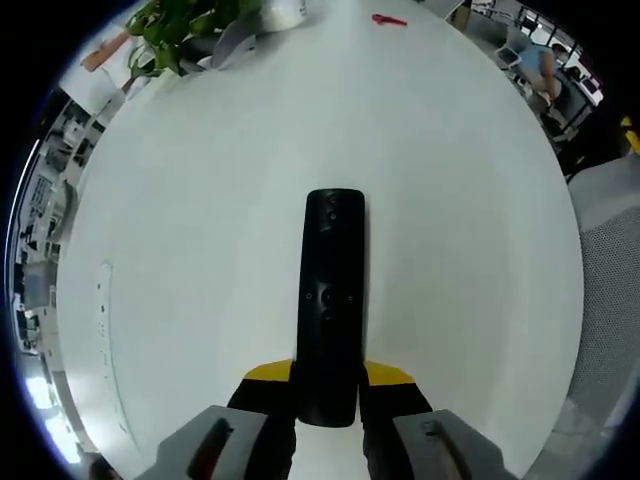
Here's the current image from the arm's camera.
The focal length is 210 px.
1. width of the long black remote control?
3.4 cm.
